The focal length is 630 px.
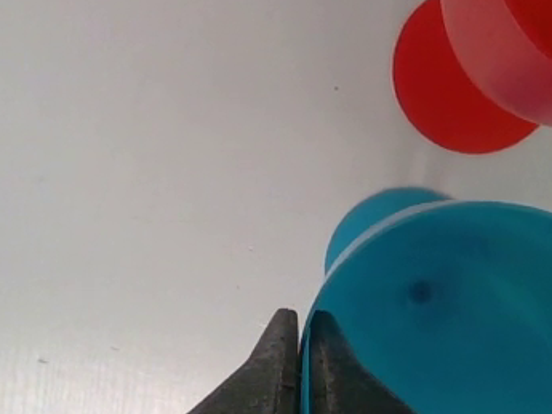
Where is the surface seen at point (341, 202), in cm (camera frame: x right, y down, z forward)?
(3.0, -0.2, 28.7)

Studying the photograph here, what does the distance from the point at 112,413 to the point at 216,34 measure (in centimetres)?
18.5

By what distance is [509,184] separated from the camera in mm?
282

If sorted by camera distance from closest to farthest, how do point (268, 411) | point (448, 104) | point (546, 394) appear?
point (268, 411)
point (546, 394)
point (448, 104)

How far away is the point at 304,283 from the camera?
0.290m

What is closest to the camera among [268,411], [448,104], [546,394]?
[268,411]

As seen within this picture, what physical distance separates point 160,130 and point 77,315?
96mm

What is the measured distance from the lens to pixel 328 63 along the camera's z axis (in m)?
0.285

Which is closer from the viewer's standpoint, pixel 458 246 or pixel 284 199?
pixel 458 246

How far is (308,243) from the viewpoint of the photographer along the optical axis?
28.9 cm

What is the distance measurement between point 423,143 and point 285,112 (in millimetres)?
64

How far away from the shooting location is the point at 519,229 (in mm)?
149

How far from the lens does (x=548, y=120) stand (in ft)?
0.510

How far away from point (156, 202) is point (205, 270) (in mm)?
39

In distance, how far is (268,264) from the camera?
291mm

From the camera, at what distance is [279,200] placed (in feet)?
0.949

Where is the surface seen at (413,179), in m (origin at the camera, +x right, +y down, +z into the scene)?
(0.063, -0.012, 0.285)

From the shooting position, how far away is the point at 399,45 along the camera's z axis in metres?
0.281

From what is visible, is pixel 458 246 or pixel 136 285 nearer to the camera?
pixel 458 246

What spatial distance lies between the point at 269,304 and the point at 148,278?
0.191ft

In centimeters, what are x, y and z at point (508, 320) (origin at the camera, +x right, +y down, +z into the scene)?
(6.0, 3.0, 15.8)

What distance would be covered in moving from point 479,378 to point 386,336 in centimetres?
2.6

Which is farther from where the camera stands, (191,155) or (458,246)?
(191,155)
